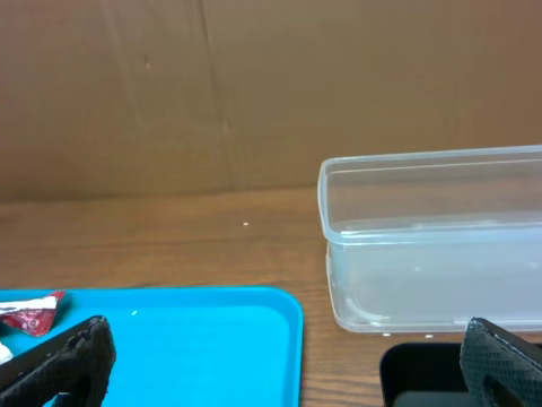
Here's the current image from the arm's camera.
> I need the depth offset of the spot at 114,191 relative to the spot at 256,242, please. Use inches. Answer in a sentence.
The depth of the spot at 114,191 minus the depth of the spot at 256,242 comes out to 7.6 inches.
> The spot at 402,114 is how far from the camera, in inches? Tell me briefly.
The depth of the spot at 402,114 is 22.1 inches.
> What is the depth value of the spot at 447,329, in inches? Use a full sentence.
Relative to the camera, the spot at 447,329 sits at a depth of 12.6 inches.
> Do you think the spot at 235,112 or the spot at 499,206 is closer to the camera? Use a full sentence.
For the spot at 235,112 versus the spot at 499,206, closer to the camera is the spot at 499,206.
